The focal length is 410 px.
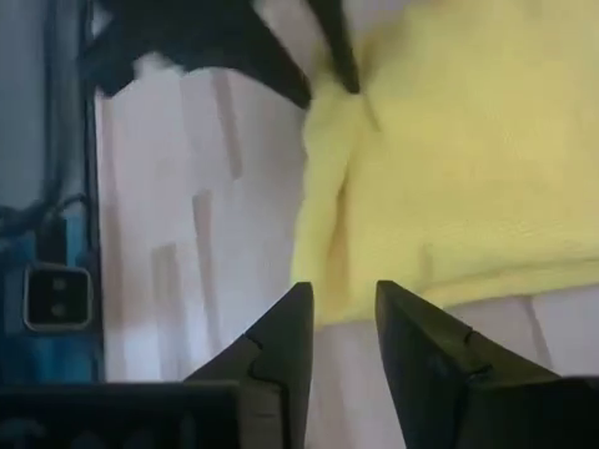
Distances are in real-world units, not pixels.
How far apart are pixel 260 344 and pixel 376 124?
0.17 meters

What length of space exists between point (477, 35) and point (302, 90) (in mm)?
91

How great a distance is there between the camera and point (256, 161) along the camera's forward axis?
256 millimetres

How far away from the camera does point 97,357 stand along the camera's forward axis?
0.30 metres

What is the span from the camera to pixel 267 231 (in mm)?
242

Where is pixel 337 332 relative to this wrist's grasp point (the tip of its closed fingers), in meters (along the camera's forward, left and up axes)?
(0.099, -0.009, -0.036)

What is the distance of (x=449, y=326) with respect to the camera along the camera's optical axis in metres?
0.07

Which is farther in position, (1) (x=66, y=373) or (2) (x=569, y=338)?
(1) (x=66, y=373)

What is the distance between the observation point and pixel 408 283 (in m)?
0.19

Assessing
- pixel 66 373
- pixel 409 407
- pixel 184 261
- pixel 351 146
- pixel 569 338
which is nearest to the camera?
pixel 409 407

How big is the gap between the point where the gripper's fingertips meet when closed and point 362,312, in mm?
98

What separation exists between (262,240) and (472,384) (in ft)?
0.63

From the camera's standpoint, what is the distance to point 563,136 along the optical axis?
0.565ft

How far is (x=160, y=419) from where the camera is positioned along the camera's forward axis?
1.40 inches

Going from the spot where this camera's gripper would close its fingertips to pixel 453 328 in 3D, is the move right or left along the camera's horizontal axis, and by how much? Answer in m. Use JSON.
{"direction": "right", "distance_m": 0.018}

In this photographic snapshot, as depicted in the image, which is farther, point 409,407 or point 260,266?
point 260,266

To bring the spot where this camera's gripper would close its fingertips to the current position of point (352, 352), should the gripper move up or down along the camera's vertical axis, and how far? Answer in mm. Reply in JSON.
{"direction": "down", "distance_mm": 45}

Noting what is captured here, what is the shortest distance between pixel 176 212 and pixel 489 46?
215 mm

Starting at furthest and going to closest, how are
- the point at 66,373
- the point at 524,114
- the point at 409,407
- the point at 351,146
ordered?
the point at 66,373 → the point at 351,146 → the point at 524,114 → the point at 409,407

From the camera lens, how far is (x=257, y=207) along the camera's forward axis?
249mm

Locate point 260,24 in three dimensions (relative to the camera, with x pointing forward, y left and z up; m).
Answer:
(0.199, 0.019, 0.099)

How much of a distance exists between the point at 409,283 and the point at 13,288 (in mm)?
263

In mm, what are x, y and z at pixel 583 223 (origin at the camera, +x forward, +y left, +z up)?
(163, -116, 0)

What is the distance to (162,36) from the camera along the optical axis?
0.611 feet

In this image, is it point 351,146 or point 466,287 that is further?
point 351,146

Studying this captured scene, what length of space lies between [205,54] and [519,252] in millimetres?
169

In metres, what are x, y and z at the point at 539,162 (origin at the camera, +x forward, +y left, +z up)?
(0.175, -0.105, 0.027)
